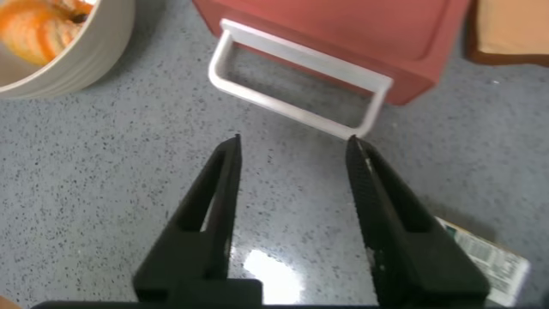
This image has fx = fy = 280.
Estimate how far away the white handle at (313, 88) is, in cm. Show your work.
Actual span ≈ 15.2 cm
Opposite edges: (214, 52), (378, 112)
Span in pixels = √((378 − 214)² + (112 − 52)²) = 175 px
Depth = focal length × actual span ÷ span in pixels = 280 × 15.2 ÷ 175 = 24.3 cm
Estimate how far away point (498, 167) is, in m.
0.266
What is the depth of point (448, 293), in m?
0.070
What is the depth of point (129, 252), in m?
0.291
